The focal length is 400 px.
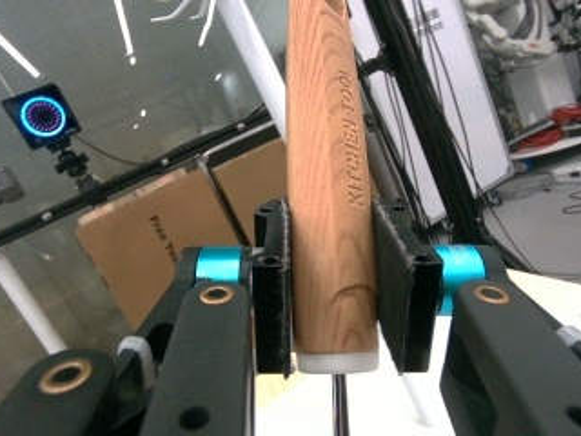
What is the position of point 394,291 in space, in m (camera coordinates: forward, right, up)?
(0.083, 0.022, -0.015)

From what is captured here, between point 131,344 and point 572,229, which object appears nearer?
point 131,344

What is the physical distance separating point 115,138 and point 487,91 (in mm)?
2307

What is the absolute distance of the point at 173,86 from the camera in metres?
2.598

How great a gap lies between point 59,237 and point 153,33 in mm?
1406

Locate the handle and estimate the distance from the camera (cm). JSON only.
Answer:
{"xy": [331, 182], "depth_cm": 9.8}

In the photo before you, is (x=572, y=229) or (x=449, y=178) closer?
(x=449, y=178)

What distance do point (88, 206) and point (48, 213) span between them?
0.099 metres

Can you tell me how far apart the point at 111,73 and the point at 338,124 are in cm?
276.5

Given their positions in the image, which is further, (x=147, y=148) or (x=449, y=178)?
(x=147, y=148)

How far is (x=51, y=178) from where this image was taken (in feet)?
7.843

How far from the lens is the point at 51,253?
2.336 meters

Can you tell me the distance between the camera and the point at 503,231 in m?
2.018

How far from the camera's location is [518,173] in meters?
2.575

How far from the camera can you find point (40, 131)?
3.121 feet

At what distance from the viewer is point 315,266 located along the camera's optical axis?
9.4cm

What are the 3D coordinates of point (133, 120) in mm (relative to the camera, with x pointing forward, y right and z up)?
(2535, -1014, 628)

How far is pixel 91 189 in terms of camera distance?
1.090 m
